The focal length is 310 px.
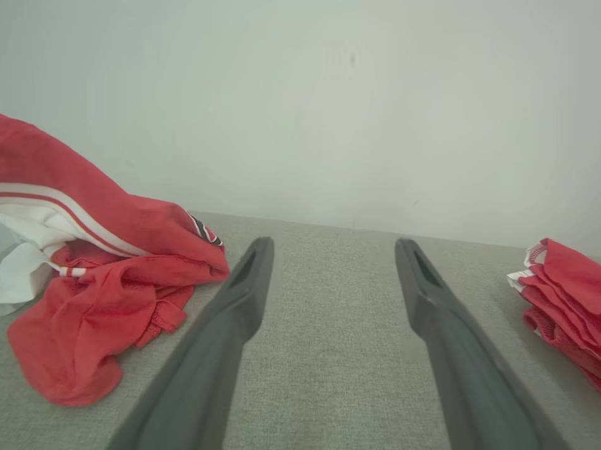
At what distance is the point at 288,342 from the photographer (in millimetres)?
245

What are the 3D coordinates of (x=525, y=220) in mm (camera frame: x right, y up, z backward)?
(510, 11, -641)

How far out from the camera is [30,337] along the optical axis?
0.209 m

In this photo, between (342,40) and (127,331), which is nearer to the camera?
(127,331)

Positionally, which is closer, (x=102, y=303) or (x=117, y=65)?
(x=102, y=303)

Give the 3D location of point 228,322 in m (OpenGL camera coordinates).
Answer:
(-0.018, -0.024, -0.075)

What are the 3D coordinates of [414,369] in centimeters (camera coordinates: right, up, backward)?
(9.1, -11.5, -22.9)

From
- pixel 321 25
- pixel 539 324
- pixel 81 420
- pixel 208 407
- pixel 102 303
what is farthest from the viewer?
pixel 321 25

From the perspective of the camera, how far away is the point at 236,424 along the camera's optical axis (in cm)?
18.7

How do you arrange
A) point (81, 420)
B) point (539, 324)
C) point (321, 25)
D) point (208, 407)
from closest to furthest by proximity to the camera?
1. point (208, 407)
2. point (81, 420)
3. point (539, 324)
4. point (321, 25)

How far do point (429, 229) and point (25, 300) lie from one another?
0.654 metres

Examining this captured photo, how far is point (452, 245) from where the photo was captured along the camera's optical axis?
0.453 m

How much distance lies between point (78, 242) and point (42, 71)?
49.0 cm

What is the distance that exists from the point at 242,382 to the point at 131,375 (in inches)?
3.07

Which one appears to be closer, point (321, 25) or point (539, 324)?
point (539, 324)

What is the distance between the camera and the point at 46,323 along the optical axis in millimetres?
212

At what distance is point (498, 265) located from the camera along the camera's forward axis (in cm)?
40.0

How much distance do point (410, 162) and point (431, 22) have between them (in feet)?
0.784

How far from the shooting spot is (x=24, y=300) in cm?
24.4

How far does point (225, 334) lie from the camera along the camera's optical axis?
7.2 cm

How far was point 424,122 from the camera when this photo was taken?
22.12 inches

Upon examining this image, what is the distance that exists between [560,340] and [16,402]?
408 millimetres

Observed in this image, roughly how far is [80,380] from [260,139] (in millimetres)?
477
